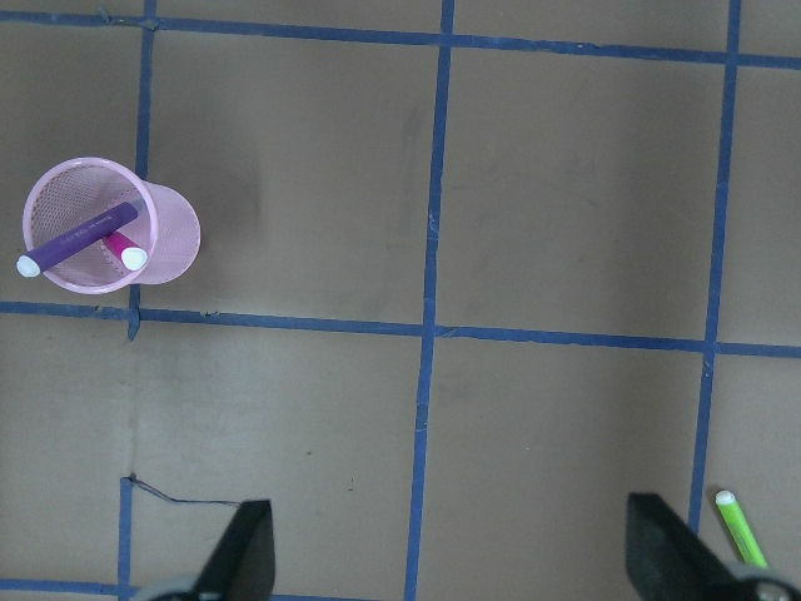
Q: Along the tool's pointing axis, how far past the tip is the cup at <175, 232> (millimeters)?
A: 274 millimeters
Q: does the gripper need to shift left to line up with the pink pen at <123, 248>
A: Yes
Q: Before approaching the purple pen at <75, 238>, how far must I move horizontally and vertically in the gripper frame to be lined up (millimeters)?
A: Left by 232 millimeters; up by 73 millimeters
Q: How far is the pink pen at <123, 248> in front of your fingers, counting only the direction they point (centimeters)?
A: 25.1 centimeters
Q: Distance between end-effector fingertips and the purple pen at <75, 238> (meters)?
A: 0.339 meters
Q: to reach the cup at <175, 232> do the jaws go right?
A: No
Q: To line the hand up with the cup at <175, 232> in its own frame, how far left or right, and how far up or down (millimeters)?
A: Left by 179 millimeters; up by 78 millimeters
